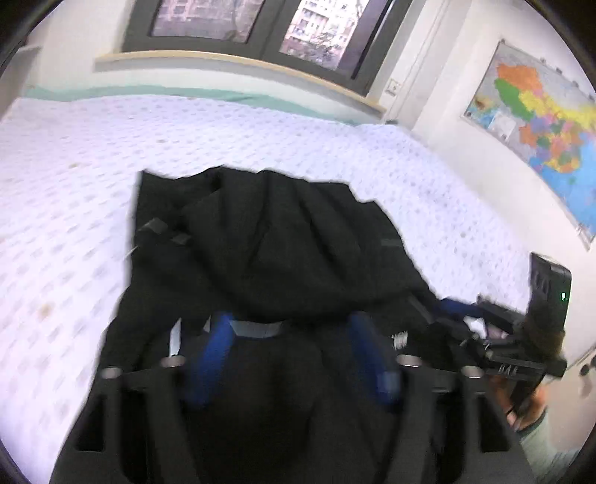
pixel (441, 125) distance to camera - 0.905 meters.
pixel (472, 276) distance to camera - 0.514 meters.
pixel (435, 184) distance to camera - 0.745 meters.
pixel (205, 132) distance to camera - 0.539 meters.
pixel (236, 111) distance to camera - 0.662 meters.
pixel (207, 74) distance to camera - 0.640 meters.
